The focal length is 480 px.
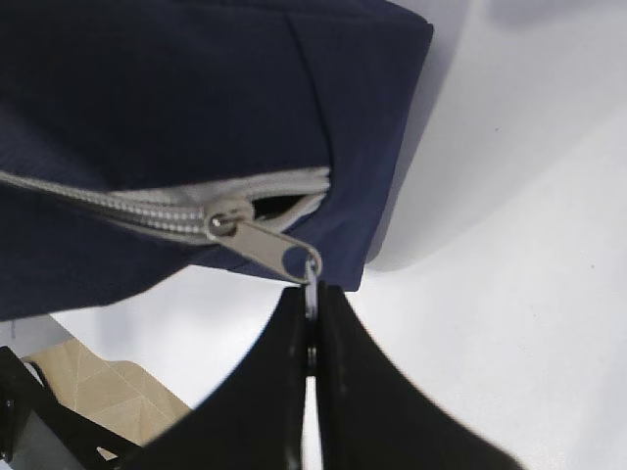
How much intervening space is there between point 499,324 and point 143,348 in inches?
10.83

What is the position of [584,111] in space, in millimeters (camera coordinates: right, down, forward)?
(105, -41, 189)

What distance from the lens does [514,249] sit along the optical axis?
0.212 m

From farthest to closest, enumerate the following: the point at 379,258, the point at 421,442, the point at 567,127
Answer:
1. the point at 379,258
2. the point at 567,127
3. the point at 421,442

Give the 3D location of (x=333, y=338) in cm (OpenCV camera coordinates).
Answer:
(0.3, 2.3, 9.0)

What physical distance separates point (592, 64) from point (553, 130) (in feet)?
0.091

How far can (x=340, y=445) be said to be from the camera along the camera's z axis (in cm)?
6.1

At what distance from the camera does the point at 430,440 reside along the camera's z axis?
0.061m

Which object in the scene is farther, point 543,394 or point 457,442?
point 543,394

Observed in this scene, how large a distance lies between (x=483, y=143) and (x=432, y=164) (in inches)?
0.98

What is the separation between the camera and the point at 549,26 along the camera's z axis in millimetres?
192

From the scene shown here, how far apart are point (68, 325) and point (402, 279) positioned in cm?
34.1

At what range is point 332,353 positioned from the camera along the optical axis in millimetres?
86

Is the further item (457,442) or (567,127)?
(567,127)

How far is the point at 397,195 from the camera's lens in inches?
9.46

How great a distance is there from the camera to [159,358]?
36.9cm

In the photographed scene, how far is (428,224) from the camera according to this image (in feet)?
0.764
